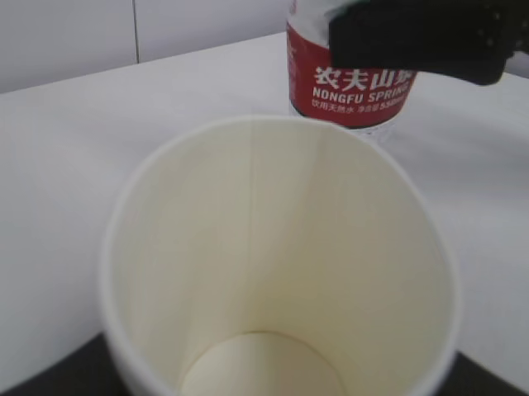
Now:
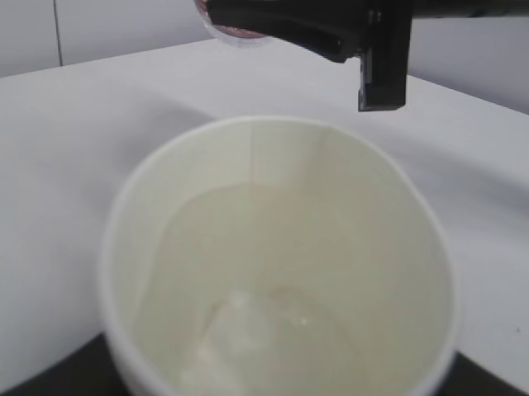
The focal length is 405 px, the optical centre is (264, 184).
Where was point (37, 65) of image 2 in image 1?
[117, 63]
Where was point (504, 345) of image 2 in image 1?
out of view
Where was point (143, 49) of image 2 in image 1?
[208, 46]
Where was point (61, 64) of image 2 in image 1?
[137, 61]
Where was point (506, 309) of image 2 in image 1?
out of view
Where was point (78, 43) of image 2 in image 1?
[152, 42]
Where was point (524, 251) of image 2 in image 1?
out of view
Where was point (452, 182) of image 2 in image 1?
out of view
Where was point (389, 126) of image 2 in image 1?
[459, 113]
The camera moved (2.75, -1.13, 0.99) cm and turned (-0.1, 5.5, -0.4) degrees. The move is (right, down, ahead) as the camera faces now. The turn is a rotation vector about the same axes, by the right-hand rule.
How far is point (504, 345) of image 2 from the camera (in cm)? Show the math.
Same point in image 1: out of view, so can't triangulate
Depth: about 20.1 cm
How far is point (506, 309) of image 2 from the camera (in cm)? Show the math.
Same point in image 1: out of view, so can't triangulate
Depth: about 22.2 cm
